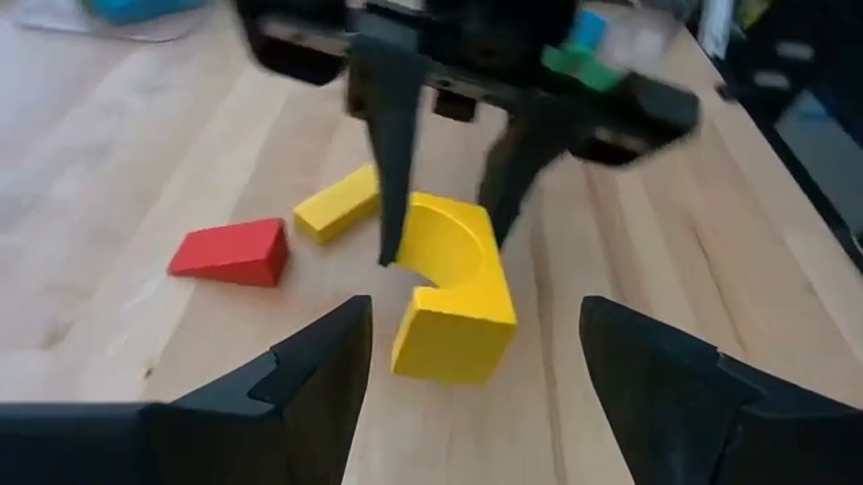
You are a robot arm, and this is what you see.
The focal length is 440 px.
1. Q: lateral offset of the red block near 235,253 from the end effector's fingertips. [cm] Reply in plain English.
It's 11.4 cm left.
2. After going 6 cm forward, am I still short of the red block near 235,253? (Y/N)
Y.
3. fingers -> the yellow block near 456,330: lateral, vertical, depth (cm)? Reply in plain English.
Approximately 0.4 cm left, 0.7 cm down and 0.8 cm forward.
